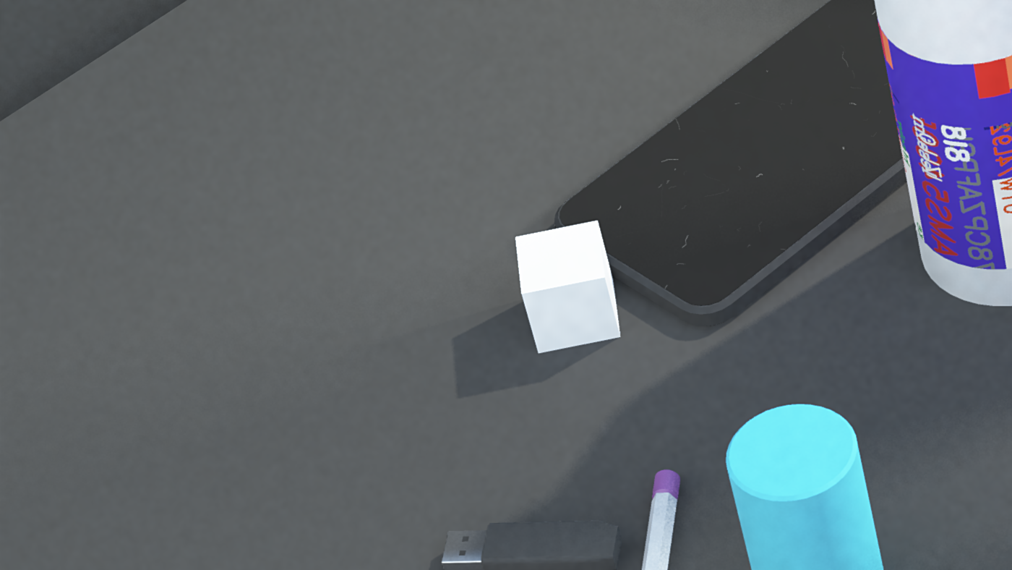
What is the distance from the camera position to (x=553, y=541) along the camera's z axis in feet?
3.556

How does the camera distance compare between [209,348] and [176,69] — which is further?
[176,69]

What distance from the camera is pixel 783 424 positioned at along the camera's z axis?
1026 mm

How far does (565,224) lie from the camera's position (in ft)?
3.865

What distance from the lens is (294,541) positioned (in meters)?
1.117

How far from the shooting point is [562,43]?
1254 millimetres

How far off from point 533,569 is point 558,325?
0.092m

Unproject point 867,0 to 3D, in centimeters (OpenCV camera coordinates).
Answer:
(11.4, -9.0, 122.5)

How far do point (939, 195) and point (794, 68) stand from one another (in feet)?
0.383

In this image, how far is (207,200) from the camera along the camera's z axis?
4.048 ft

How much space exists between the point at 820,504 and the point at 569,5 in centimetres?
30.3

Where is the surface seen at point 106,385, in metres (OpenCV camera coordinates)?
(-0.122, 0.031, 1.181)

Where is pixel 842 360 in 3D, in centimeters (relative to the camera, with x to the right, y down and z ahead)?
(9.8, 2.2, 112.4)

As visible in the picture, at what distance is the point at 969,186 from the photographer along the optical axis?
1.096 m

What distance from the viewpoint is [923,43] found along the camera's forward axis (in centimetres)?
106.3

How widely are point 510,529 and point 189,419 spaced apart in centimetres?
12.3

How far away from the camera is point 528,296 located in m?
1.136

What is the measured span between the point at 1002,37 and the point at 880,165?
0.386ft

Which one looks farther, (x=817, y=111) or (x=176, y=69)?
(x=176, y=69)
